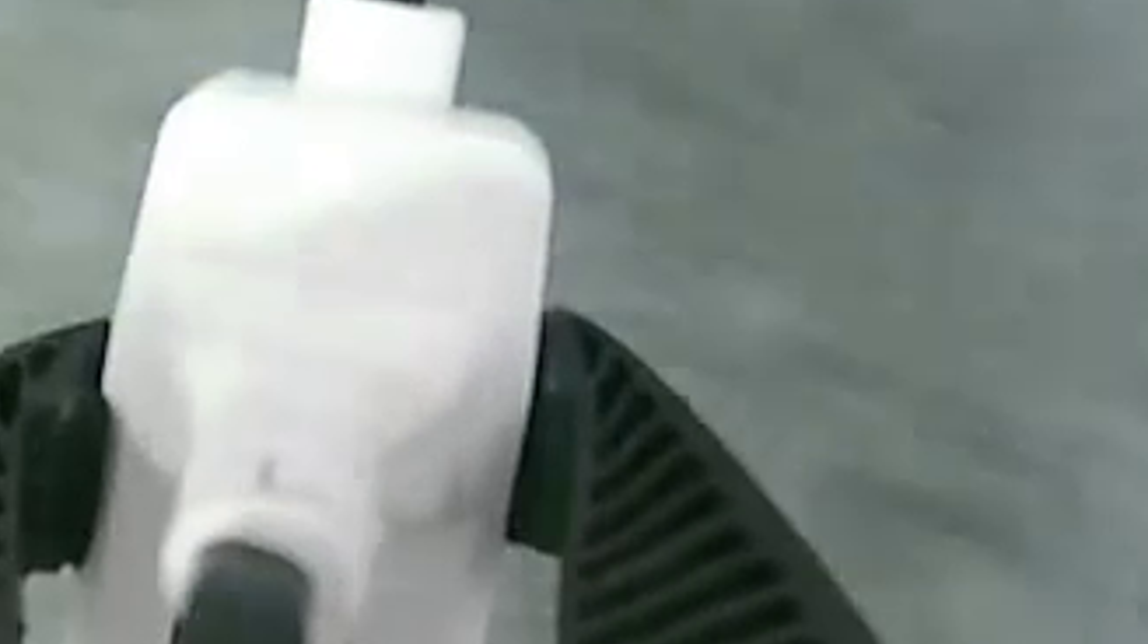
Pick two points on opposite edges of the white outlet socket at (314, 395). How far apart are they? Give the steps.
Real size ≈ 3.2 cm
Opposite edges: (105, 358), (522, 432)
Size in the image = √((522 − 105)² + (432 − 358)²) = 424 px
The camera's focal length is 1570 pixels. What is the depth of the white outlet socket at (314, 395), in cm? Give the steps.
Distance = focal length × real size ÷ size in the image = 1570 × 3.2 ÷ 424 = 11.8 cm
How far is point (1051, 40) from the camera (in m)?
0.210
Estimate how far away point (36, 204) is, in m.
0.204
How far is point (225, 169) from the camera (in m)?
0.120
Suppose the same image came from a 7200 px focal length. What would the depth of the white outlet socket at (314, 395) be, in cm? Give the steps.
Distance = focal length × real size ÷ size in the image = 7200 × 3.2 ÷ 424 = 54.3 cm
